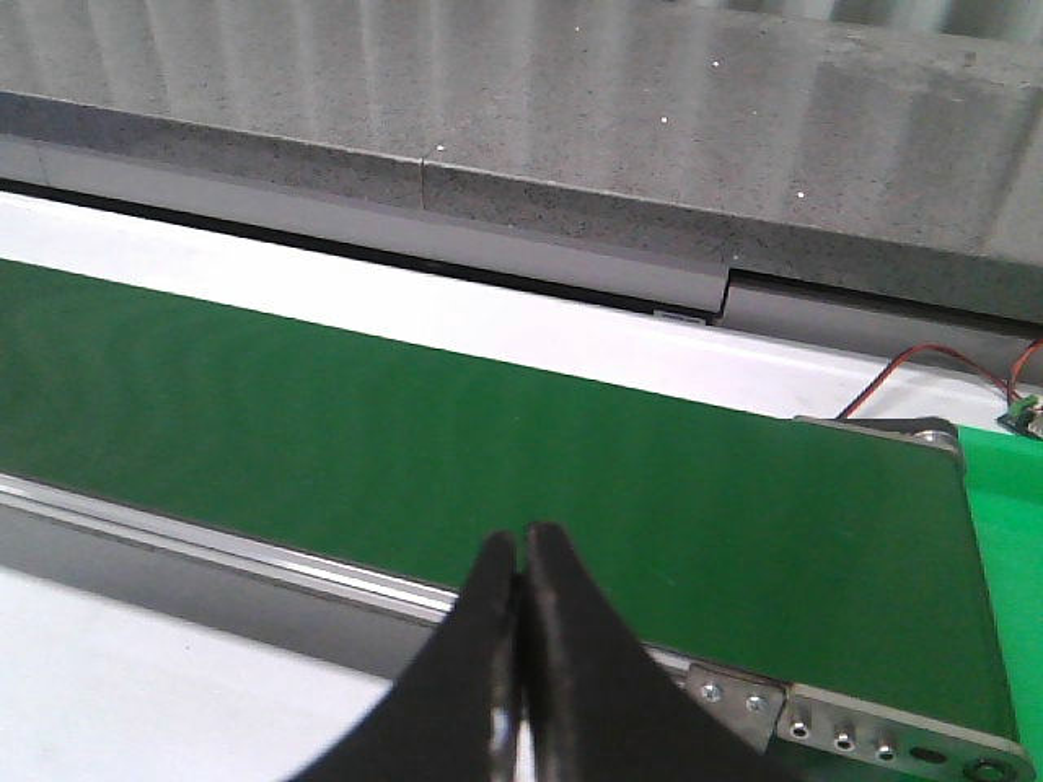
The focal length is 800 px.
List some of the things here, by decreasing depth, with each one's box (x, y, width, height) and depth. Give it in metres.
1. gray stone slab: [424, 0, 619, 323], 0.622 m
2. green metal panel: [960, 428, 83, 331], 0.456 m
3. green metal panel: [0, 262, 1015, 476], 0.331 m

